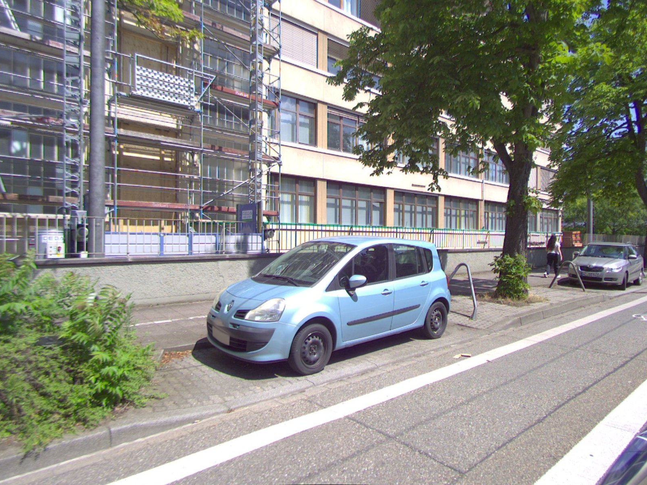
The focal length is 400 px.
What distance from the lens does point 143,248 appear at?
9633 millimetres

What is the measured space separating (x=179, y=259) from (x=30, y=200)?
5.28 m

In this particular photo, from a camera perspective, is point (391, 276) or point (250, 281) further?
point (391, 276)

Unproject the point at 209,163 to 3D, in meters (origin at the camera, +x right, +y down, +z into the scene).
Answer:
(-4.92, -3.30, 17.37)

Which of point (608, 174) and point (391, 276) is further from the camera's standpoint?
point (608, 174)

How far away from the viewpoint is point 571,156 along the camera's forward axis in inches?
721

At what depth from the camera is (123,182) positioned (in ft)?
43.2

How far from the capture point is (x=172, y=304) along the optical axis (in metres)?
8.09

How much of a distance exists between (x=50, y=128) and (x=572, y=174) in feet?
68.0

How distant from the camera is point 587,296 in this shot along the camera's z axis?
32.7ft

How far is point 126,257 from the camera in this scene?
7.70 meters

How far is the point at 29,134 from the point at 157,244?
5593 mm

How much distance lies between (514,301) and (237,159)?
10658mm

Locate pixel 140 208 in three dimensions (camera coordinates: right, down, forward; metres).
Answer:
(-5.64, -1.02, 12.43)

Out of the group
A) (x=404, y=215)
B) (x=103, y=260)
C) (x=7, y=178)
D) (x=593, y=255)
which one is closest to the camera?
(x=103, y=260)

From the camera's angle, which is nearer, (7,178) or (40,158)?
(7,178)

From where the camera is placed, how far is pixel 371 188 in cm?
2530

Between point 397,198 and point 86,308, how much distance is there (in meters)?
22.5

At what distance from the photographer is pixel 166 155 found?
14.1 metres

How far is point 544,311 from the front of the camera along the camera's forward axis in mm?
8210

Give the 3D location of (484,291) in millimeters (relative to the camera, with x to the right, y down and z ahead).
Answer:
(4103, 1193, 10192)

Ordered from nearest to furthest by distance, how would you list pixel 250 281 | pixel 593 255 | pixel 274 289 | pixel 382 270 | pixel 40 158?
pixel 274 289 → pixel 250 281 → pixel 382 270 → pixel 40 158 → pixel 593 255

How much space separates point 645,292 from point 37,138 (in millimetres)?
18341
